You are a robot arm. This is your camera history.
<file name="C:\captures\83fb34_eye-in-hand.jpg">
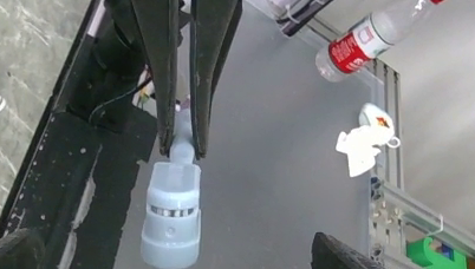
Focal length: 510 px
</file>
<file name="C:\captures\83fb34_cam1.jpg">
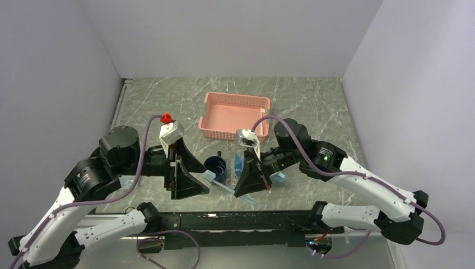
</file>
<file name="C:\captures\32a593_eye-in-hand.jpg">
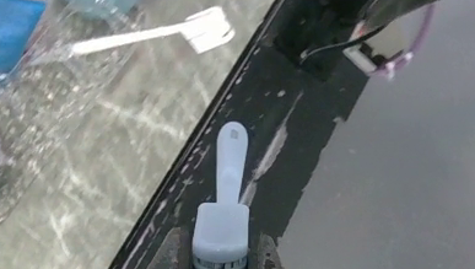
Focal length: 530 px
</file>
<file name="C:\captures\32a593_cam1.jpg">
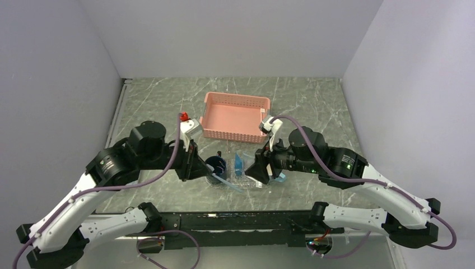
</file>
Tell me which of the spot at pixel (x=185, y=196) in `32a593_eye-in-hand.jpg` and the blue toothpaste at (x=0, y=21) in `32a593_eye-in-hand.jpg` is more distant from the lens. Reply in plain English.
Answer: Given the spot at pixel (x=185, y=196) in `32a593_eye-in-hand.jpg` and the blue toothpaste at (x=0, y=21) in `32a593_eye-in-hand.jpg`, the farther one from the lens is the spot at pixel (x=185, y=196) in `32a593_eye-in-hand.jpg`.
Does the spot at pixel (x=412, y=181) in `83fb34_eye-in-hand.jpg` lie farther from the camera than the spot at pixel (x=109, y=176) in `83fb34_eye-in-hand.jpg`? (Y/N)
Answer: Y.
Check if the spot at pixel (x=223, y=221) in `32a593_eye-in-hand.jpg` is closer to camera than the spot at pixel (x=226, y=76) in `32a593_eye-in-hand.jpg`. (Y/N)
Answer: Y.
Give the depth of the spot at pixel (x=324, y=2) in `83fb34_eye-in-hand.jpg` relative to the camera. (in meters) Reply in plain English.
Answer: The camera is separated from the spot at pixel (x=324, y=2) in `83fb34_eye-in-hand.jpg` by 0.841 m.
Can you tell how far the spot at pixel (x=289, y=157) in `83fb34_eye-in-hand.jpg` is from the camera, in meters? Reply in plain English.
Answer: The spot at pixel (x=289, y=157) in `83fb34_eye-in-hand.jpg` is at a depth of 0.759 m.
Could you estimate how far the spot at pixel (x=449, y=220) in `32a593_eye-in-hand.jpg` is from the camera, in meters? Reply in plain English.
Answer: In camera coordinates, the spot at pixel (x=449, y=220) in `32a593_eye-in-hand.jpg` has a depth of 0.604 m.
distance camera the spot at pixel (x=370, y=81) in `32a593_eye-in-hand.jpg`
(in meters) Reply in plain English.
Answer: The spot at pixel (x=370, y=81) in `32a593_eye-in-hand.jpg` has a depth from the camera of 0.590 m.
